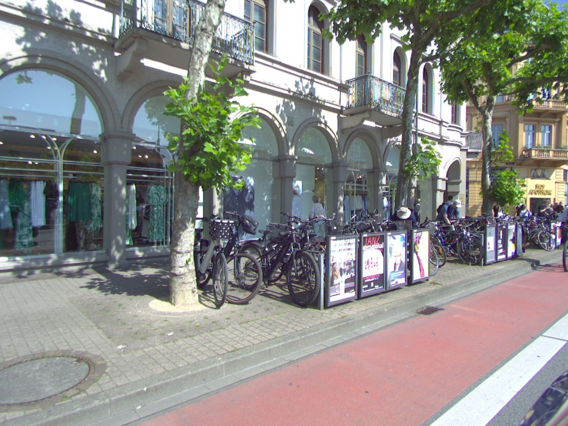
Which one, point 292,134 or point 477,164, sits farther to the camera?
point 477,164

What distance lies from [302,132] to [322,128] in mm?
1167

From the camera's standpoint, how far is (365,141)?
46.1ft

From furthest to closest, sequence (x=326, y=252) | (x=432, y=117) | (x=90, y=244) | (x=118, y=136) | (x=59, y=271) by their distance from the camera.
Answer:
1. (x=432, y=117)
2. (x=90, y=244)
3. (x=118, y=136)
4. (x=59, y=271)
5. (x=326, y=252)

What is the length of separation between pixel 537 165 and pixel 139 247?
37754mm

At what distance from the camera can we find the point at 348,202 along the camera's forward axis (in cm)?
1473

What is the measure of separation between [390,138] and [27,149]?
12.9 metres

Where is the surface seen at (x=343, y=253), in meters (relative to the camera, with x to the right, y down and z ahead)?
(0.85, 0.55, 5.31)

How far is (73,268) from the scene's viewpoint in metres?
7.11

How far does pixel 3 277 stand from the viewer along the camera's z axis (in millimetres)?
6265

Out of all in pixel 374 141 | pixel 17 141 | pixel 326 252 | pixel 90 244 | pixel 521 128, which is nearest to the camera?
pixel 326 252

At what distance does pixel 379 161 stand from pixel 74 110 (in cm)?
1053

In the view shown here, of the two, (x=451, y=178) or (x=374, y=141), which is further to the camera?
(x=451, y=178)

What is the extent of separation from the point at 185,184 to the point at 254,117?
132 cm

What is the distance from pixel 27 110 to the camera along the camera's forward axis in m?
6.80

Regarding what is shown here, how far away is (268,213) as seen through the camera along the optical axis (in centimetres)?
1229

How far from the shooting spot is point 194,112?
4.73 m

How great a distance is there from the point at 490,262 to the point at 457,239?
1544 mm

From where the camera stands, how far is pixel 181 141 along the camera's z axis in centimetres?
470

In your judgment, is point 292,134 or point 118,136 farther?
point 292,134

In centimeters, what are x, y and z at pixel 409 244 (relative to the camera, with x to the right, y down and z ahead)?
(216, 53, 654)

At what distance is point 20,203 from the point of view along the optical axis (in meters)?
7.09

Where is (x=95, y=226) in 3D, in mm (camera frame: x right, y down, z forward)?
(-4212, 283, 8037)
